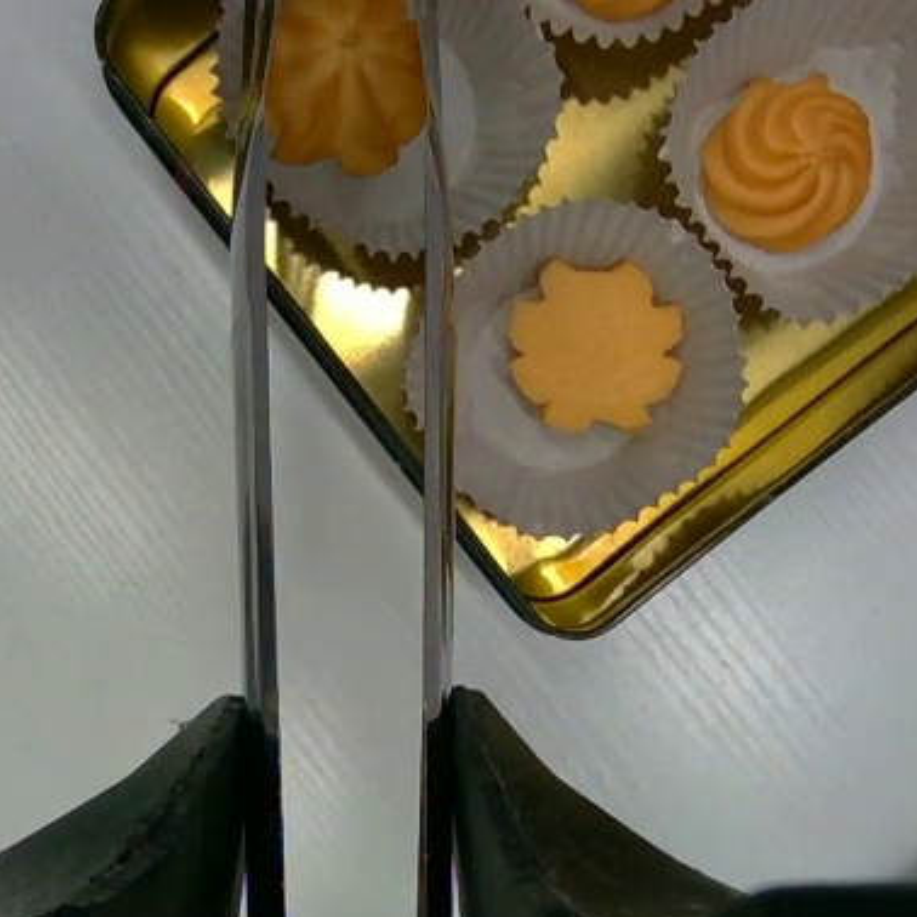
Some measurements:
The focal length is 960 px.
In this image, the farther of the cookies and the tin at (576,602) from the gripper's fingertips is the cookies.
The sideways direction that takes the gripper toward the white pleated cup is right.
